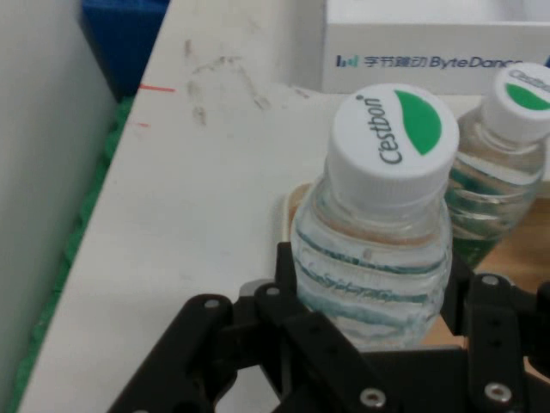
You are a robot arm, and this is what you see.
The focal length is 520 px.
### Which sits closer to the camera, the spot at column 226, row 147 or the spot at column 143, row 358, in this frame? Tell me briefly.
I'd say the spot at column 143, row 358.

### Give me the depth of the spot at column 61, row 158. Tell me briefly.
Close to 634 mm.

### Camera-to-spot at column 154, row 200 range? Tell me briefly.
Approximately 449 mm.

### Is it the case that the spot at column 92, row 249 is closer to the camera than the spot at column 227, row 18? Write 1 for yes and 0 for no.
1

### I'm checking: the spot at column 206, row 279 further than 1000 mm from the camera? Write 1 for yes and 0 for no.
0

### Estimate how far the spot at column 226, row 147 lies from the spot at column 206, row 279 in the physical scene. Tell me briefly.
Close to 128 mm.

